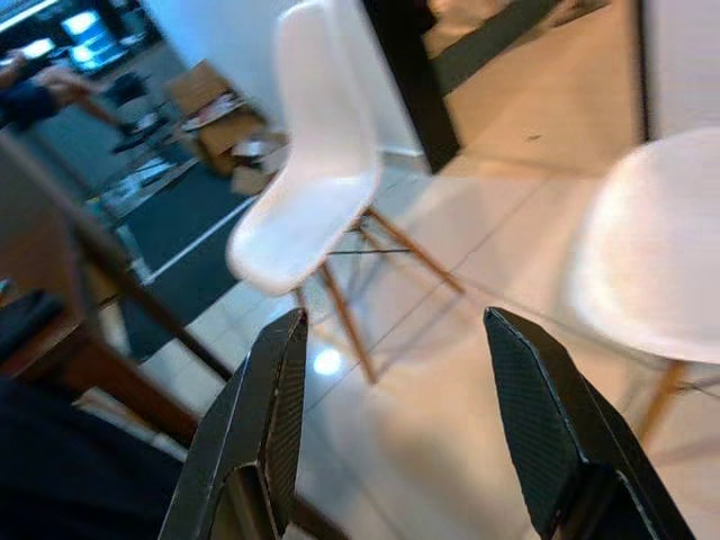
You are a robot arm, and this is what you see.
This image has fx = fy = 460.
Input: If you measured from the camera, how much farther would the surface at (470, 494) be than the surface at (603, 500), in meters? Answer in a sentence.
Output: The gap is 0.794 m.
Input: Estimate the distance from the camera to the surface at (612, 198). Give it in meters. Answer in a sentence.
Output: I'd say 0.703 m.
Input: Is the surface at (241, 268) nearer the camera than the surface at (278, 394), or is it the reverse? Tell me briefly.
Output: the surface at (278, 394)
